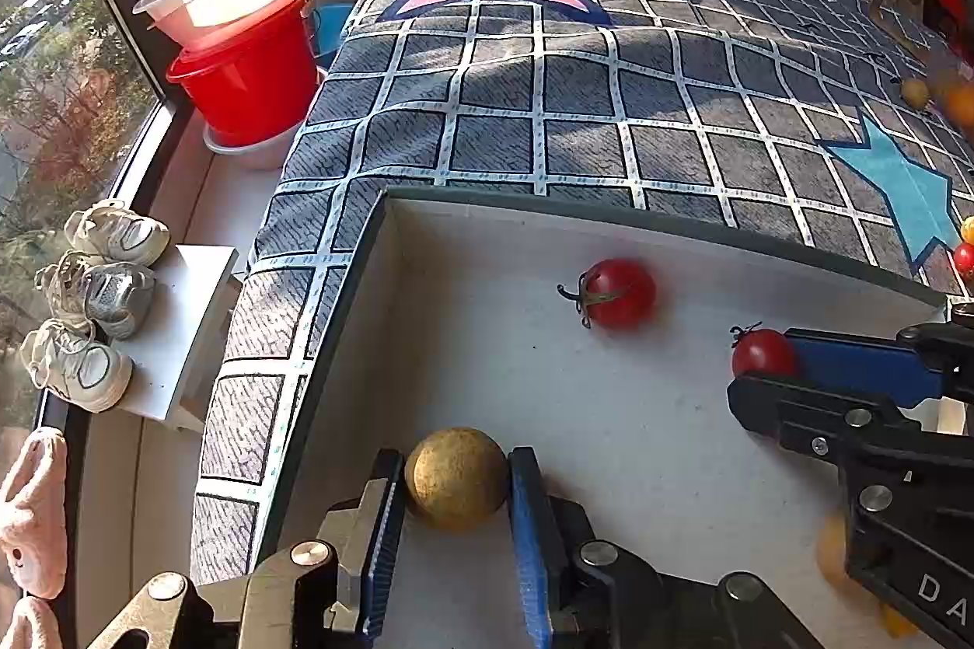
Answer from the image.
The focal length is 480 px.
Which should you avoid if you want the smaller object, the round brown fruit at pixel x=458, y=469 or the red bucket at pixel x=255, y=83?
the red bucket

Does the red bucket at pixel x=255, y=83 appear somewhere other than right of the photo's centre?
yes

Which half of the frame is the better place to drop a tool that must not touch the red bucket at pixel x=255, y=83, right or left?
right

If the red bucket at pixel x=255, y=83 were tagged 'small' and the round brown fruit at pixel x=458, y=469 tagged 'large', would the tags be wrong?
yes

